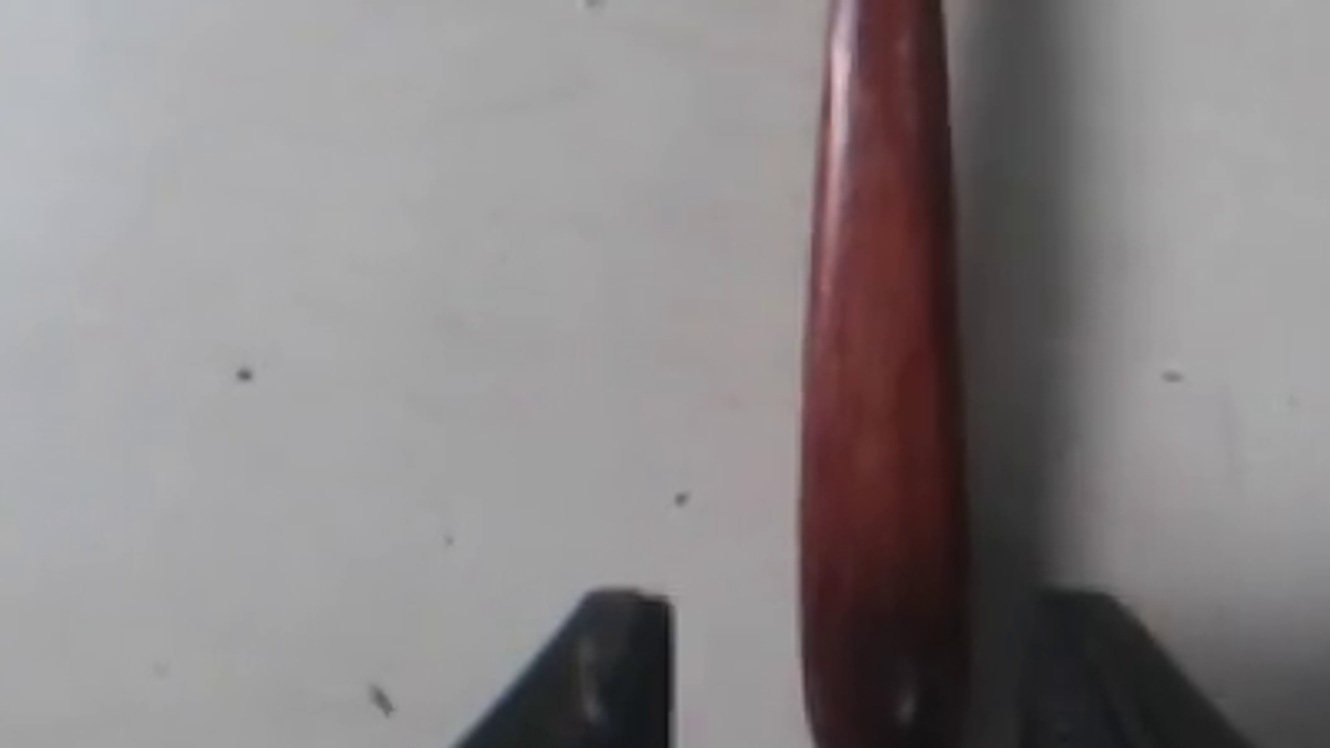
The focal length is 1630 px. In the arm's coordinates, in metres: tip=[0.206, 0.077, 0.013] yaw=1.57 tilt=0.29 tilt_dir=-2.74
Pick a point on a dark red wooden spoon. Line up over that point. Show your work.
Dark red wooden spoon: at (886, 636)
Where the gripper would land: (874, 639)
Gap right in the image: about 0.000 m
Gap up in the image: about 0.000 m
Image right, in the arm's axes = (cos(yaw), sin(yaw)) = (cos(1.57), sin(1.57)) = (0.001, 1.000)
Image up, in the arm's axes = (-sin(yaw), cos(yaw)) = (-1.000, 0.001)
Move = gap right * image right + gap up * image up = 0.000 * (0.001, 1.000) + 0.000 * (-1.000, 0.001) = (0.000, 0.000) m
Target = tip + move = (0.206, 0.077) + (0.000, 0.000) = (0.206, 0.077) m
Distance to move = sqrt(0.000^2 + 0.000^2) = 0.000 m
Lined up already (within 0.02 m)? 0.000 < 0.02, so yes
